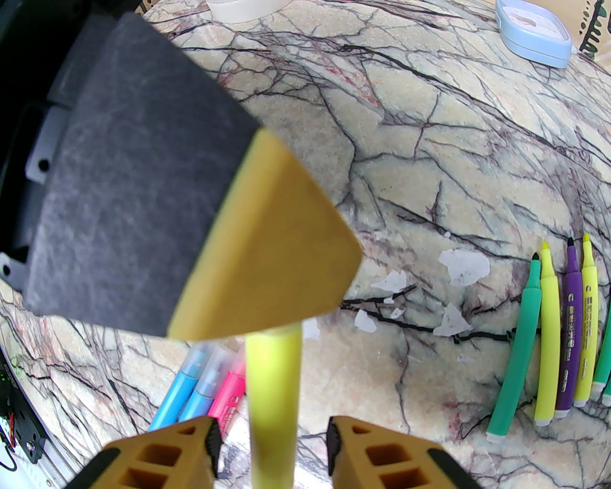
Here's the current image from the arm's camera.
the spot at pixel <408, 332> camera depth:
7 in.
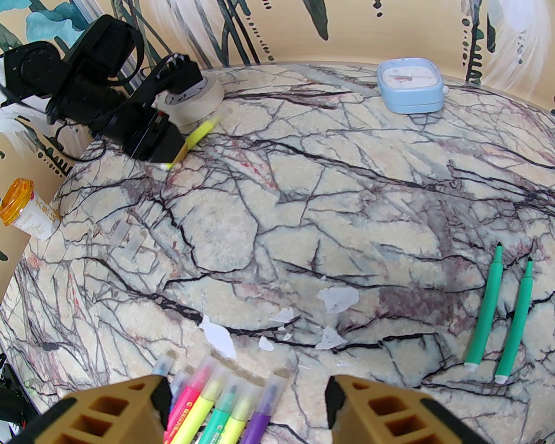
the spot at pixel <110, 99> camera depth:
11 in.
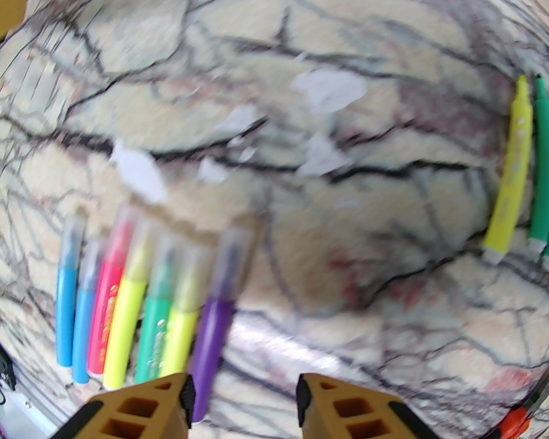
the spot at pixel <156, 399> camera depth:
3 in.
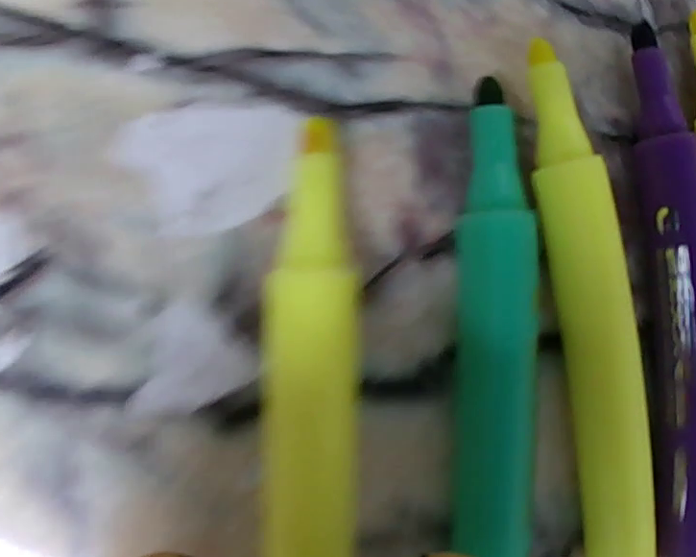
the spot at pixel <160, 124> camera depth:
4 in.
